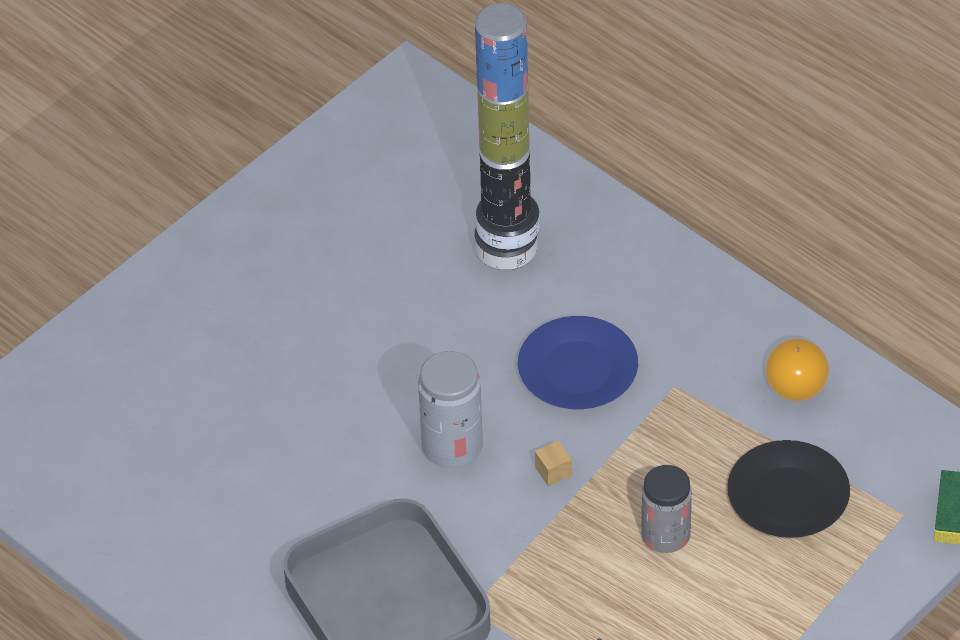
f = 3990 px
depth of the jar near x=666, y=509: 4.98 m.
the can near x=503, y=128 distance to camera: 5.17 m.
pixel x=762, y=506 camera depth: 5.09 m.
